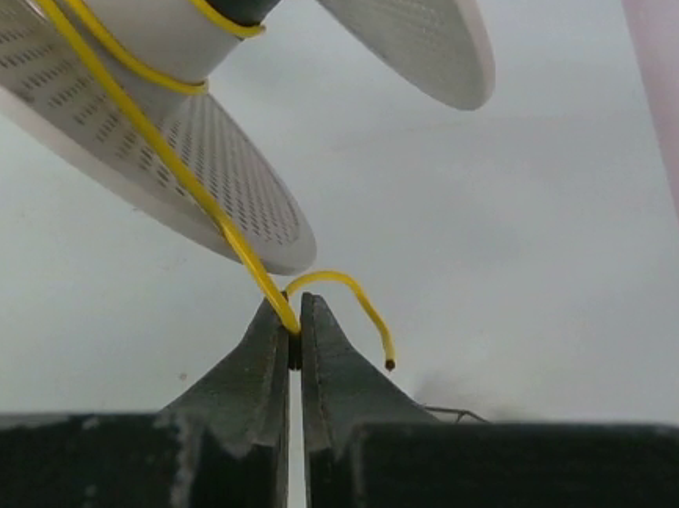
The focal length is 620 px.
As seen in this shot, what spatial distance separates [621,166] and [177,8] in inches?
19.16

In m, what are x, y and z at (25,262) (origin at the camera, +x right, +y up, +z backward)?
(-0.177, -0.005, -0.335)

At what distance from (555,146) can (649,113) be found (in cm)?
12.6

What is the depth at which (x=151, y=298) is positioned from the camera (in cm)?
36.0

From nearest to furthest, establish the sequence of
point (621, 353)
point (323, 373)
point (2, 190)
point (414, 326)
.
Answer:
point (323, 373)
point (2, 190)
point (414, 326)
point (621, 353)

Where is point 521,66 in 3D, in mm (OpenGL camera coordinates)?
(150, 156, -514)

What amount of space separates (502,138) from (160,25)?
387mm

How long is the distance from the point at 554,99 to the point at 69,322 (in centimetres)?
41.6

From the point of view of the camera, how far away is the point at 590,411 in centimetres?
48.4

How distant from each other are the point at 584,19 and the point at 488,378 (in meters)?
0.337

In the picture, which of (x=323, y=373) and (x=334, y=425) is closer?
(x=334, y=425)

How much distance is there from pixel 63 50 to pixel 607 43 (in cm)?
54.9

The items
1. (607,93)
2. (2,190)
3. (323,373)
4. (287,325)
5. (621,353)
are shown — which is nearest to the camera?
(323,373)

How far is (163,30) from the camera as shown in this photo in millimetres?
149

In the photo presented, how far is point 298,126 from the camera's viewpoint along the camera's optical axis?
16.50 inches

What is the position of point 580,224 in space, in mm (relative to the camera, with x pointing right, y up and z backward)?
(196, 24, -511)

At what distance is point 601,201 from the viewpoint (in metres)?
0.525

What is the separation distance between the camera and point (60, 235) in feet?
1.131

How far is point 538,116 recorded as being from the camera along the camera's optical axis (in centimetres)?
51.2

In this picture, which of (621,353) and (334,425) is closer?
(334,425)

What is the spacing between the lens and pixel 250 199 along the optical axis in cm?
16.0

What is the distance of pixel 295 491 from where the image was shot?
0.110 m

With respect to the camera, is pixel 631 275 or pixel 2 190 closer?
pixel 2 190
